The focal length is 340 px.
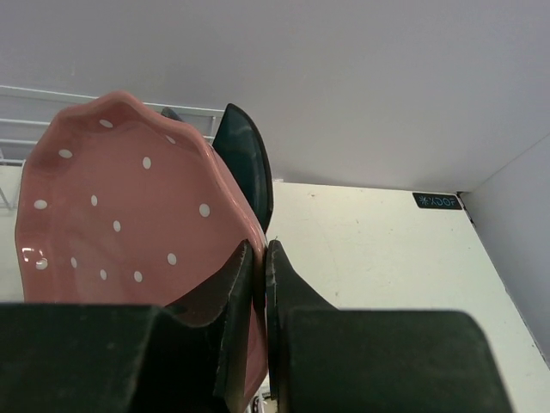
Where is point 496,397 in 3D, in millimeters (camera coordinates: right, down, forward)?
(20, 17, 30)

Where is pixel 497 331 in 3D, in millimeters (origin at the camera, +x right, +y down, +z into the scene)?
(23, 12, 34)

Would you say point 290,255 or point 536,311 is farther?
point 536,311

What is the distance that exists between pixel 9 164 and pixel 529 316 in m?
0.80

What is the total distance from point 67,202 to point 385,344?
0.23 metres

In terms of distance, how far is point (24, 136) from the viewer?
0.38 meters

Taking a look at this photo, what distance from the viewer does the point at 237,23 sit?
0.32 metres

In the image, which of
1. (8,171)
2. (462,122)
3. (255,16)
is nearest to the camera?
(255,16)

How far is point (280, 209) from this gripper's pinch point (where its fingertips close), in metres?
0.34

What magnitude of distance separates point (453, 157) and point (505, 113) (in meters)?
0.10

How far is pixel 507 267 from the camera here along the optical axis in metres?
0.60

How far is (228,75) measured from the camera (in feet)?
1.21

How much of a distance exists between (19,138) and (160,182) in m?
0.32

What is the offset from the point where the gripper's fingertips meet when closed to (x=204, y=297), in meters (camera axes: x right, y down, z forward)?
(-0.011, 0.005, -0.066)

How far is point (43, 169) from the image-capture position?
0.21 metres

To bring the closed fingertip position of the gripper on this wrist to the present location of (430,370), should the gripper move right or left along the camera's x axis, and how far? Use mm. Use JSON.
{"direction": "right", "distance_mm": 21}

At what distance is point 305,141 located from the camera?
0.47m

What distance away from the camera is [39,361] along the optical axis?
0.101 feet

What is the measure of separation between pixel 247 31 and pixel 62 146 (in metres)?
0.22

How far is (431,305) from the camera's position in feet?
1.60

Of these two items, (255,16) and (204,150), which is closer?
(204,150)

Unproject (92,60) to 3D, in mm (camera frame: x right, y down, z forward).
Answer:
(-180, -148, 327)

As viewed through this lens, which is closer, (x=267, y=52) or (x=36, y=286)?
(x=36, y=286)

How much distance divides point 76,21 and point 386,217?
47.7 cm

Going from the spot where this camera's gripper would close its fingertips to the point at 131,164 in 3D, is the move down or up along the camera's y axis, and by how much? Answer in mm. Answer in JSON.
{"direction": "up", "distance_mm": 41}

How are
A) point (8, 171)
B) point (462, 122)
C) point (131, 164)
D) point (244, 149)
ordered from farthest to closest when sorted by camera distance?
point (462, 122) → point (8, 171) → point (244, 149) → point (131, 164)

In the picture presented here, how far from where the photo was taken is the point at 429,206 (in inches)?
23.83
